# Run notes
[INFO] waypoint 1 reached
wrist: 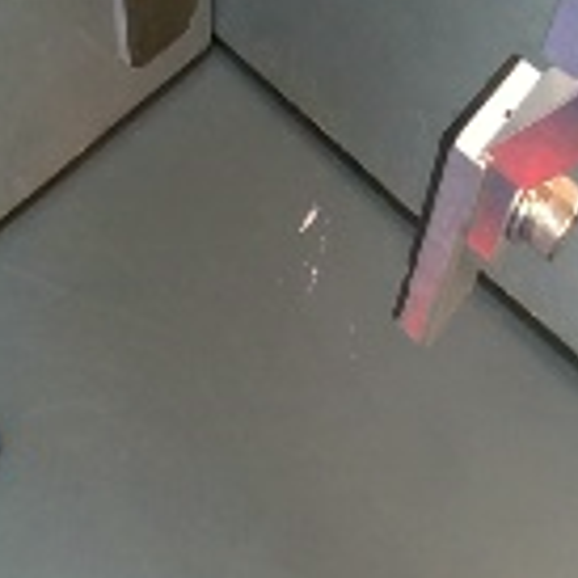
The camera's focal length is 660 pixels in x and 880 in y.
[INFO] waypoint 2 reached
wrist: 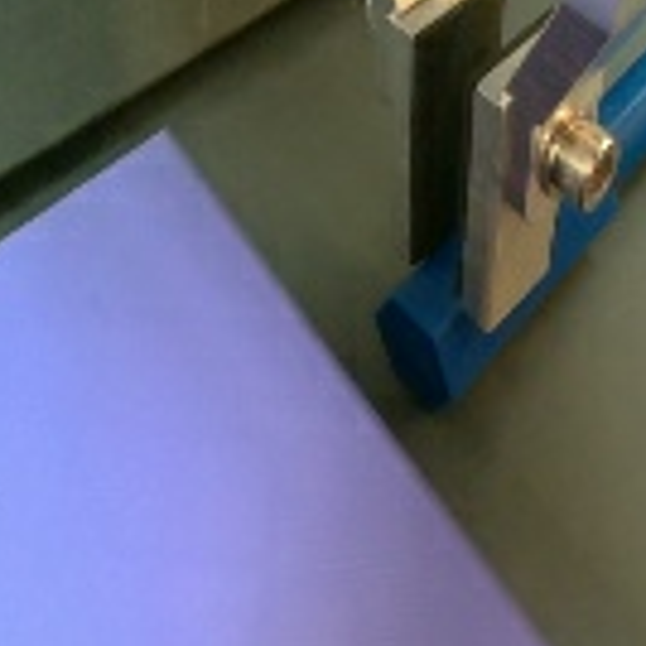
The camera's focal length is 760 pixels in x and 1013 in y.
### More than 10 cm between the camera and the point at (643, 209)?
yes

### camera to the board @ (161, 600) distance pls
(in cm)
9.0

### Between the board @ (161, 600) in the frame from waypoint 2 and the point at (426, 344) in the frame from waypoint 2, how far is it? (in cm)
7.9

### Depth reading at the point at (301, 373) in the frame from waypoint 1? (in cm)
32.8

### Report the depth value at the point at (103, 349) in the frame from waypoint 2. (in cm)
10.7

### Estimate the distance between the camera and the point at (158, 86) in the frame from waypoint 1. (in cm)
40.6

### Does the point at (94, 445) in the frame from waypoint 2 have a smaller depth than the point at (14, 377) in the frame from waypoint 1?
yes

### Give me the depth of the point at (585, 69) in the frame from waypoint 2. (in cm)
10.8

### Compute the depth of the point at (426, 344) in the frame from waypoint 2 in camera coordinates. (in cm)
15.4

